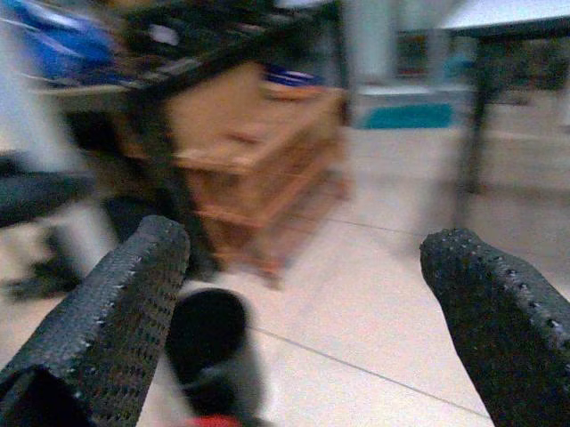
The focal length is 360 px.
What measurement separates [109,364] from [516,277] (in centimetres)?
7.7

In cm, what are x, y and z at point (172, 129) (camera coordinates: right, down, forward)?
(-32.8, -23.2, 104.2)

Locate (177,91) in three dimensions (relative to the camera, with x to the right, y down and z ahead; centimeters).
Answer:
(-31.2, -34.4, 104.0)

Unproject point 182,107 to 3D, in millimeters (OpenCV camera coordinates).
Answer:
(-307, -305, 1067)

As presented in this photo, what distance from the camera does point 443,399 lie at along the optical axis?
0.809m

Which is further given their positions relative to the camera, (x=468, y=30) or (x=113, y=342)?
(x=468, y=30)

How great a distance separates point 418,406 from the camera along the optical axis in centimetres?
80.8

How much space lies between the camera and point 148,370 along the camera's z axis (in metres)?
0.075

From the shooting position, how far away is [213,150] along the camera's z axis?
1.041 m

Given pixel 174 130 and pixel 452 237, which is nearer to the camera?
pixel 452 237

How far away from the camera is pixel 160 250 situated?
0.268 feet

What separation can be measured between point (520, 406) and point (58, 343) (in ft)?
0.267

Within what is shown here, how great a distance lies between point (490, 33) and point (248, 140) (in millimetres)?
618

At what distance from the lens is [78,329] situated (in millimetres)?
58

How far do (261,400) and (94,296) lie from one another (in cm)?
91.1

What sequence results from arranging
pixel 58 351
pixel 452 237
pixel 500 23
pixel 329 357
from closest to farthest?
pixel 58 351
pixel 452 237
pixel 500 23
pixel 329 357

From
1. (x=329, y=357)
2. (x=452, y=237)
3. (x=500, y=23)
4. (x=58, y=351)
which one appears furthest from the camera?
(x=329, y=357)

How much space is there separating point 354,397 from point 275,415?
19.4 centimetres

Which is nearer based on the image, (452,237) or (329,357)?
(452,237)

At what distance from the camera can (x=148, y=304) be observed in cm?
7.4

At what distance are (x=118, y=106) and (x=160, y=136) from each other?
13.1 centimetres

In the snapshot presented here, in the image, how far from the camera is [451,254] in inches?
3.34

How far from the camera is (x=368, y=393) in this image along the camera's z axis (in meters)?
0.852
